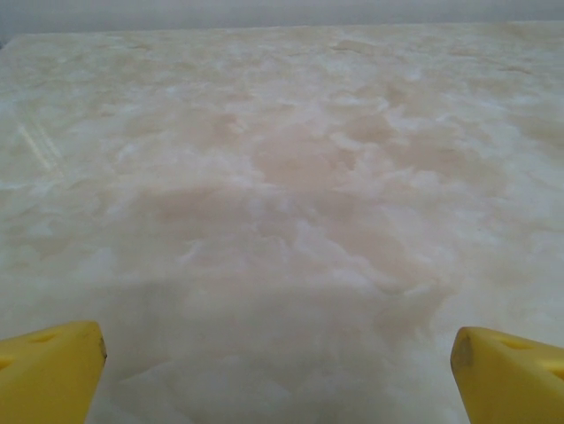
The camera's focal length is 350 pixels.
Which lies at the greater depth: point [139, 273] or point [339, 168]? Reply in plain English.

Of point [139, 273] and point [339, 168], the one sitting further away is point [339, 168].

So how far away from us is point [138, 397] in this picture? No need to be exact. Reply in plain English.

The camera sees point [138, 397] at a depth of 6 inches.

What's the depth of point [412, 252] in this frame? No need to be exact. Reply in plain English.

Point [412, 252] sits 7 inches from the camera.

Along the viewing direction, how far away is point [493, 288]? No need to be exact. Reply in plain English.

Relative to the camera, point [493, 288] sits at a depth of 7 inches.

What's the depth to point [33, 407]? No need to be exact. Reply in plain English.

Point [33, 407] has a depth from the camera of 3 inches.

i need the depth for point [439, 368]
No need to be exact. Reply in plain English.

The estimated depth of point [439, 368] from the camera is 6 inches.

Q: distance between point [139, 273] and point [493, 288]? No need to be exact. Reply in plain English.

The estimated distance from point [493, 288] to point [139, 273] is 7 inches.

